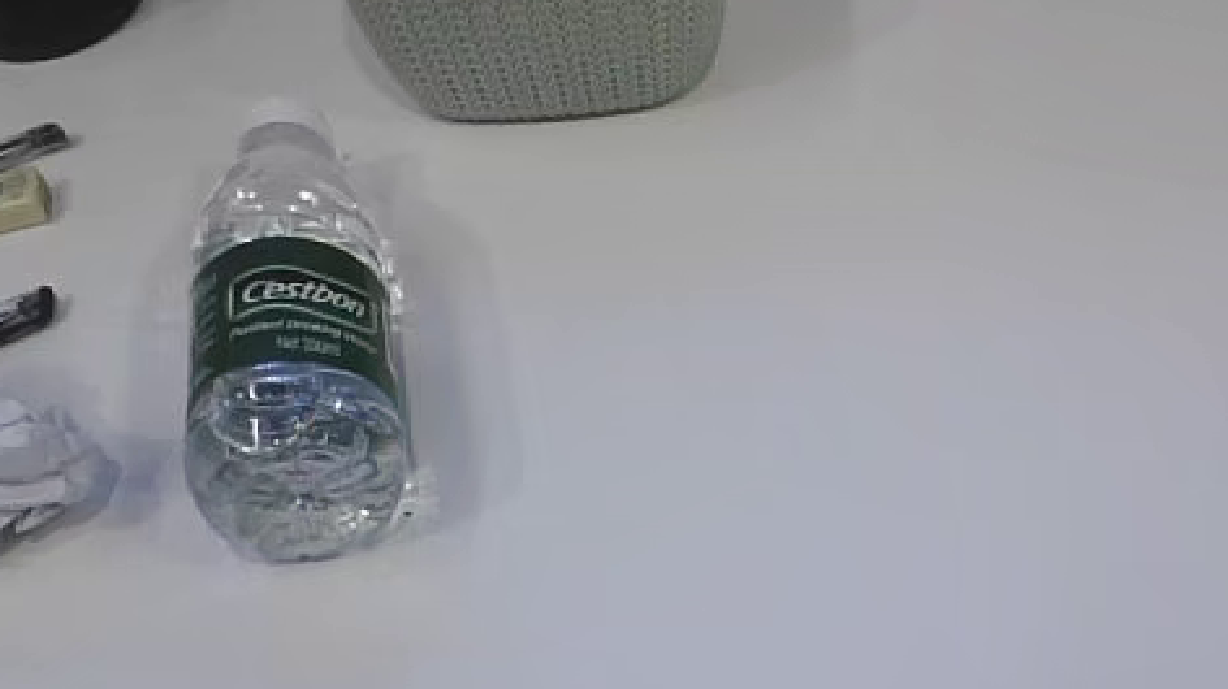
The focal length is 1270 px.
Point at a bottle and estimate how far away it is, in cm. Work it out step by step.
Pixel: (292, 334)
Edge pixels: (191, 352), (400, 321)
Size in the image = √((400 - 191)² + (352 - 321)²) = 211 px
Real size ≈ 6.3 cm
Distance = focal length × real size / size in the image = 1270 × 6.3 / 211 = 37.9 cm
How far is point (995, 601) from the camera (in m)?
0.373
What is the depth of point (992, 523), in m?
0.389
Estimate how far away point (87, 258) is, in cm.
47.5
